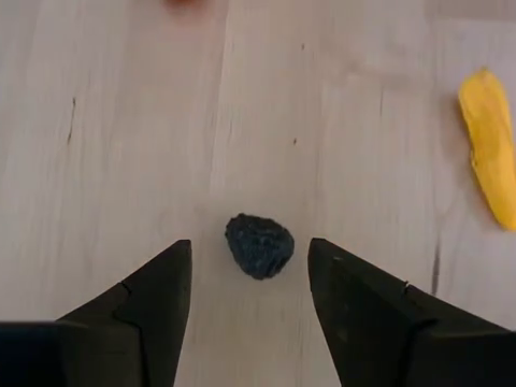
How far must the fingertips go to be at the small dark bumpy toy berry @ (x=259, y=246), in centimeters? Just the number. 2.5
